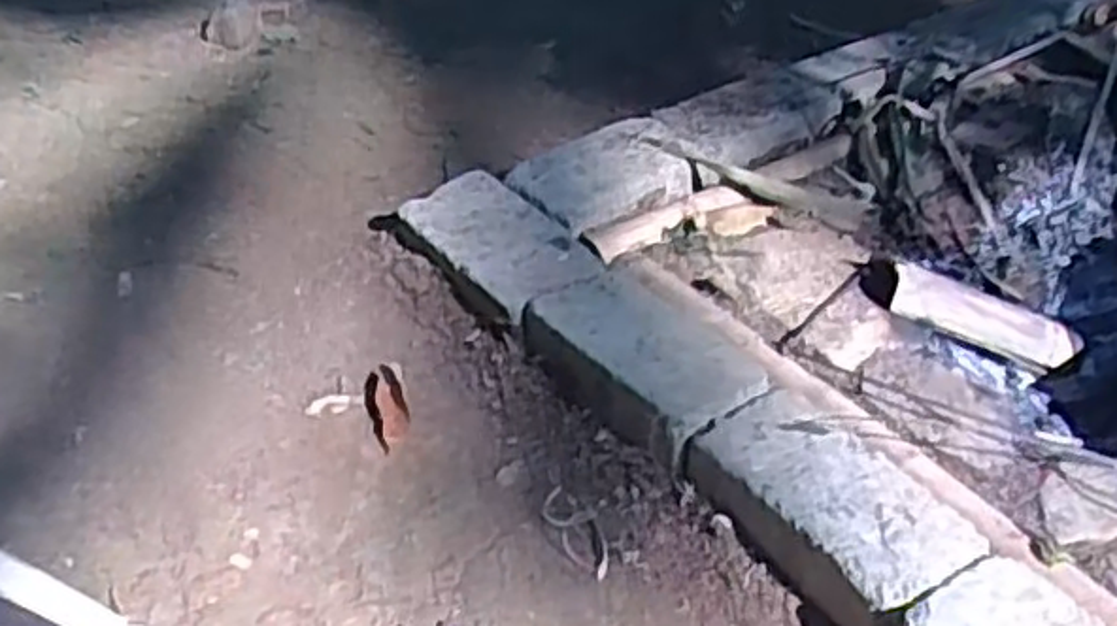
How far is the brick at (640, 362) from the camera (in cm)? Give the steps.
Opposite edges: (543, 293), (704, 428)
Physical span ~ 18.1 cm
Span in the image = sqrt((704 - 543)**2 + (428 - 293)**2) = 210 px
Focal length ~ 1140 px
Distance = focal length * physical span / span in the image = 1140 * 18.1 / 210 = 98.3 cm
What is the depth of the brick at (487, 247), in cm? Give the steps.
Opposite edges: (396, 211), (604, 269)
Physical span ~ 21.1 cm
Span in the image = sqrt((604 - 396)**2 + (269 - 211)**2) = 216 px
Distance = focal length * physical span / span in the image = 1140 * 21.1 / 216 = 111.4 cm
